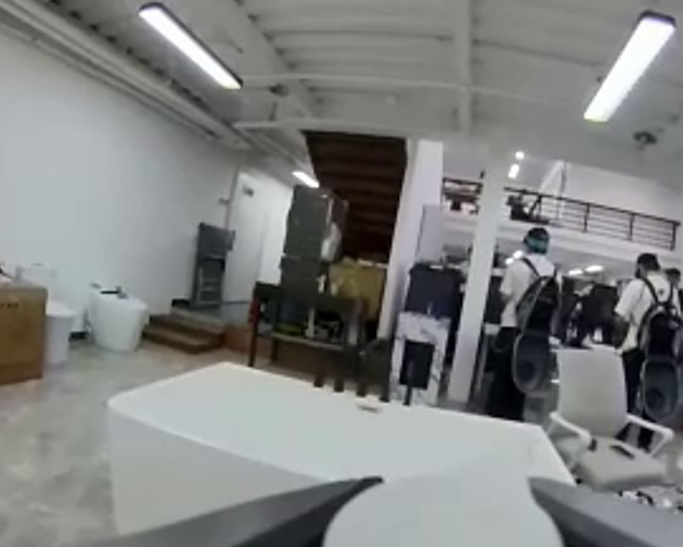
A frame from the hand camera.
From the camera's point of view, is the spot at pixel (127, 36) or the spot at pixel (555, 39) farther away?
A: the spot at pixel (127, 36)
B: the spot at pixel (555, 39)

A

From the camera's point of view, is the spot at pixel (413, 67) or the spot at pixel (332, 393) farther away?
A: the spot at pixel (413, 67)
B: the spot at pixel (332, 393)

A

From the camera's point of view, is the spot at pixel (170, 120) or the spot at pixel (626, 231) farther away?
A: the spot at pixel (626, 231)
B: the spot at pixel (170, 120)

A

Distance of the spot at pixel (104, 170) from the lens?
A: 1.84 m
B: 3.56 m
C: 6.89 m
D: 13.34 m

B

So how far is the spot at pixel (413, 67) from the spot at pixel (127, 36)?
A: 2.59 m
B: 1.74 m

A

